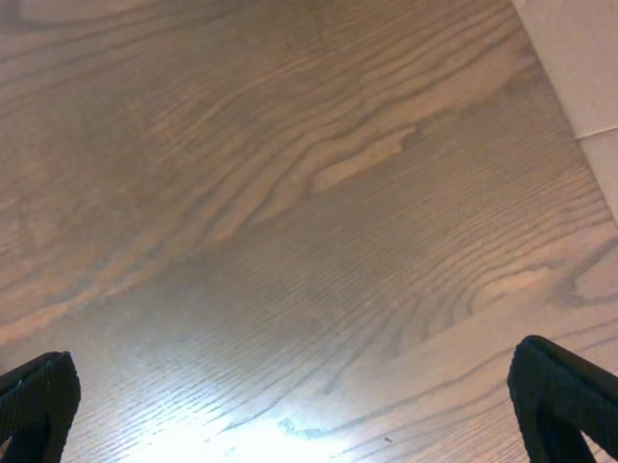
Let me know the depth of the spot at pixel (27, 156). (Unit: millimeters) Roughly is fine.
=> 362 mm
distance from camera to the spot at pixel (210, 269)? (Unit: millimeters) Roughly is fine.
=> 389 mm
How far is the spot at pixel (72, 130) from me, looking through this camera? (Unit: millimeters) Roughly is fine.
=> 369 mm
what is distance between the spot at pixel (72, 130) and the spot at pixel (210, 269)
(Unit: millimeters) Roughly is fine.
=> 182 mm
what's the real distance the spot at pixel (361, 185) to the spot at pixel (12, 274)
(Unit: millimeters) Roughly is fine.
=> 337 mm
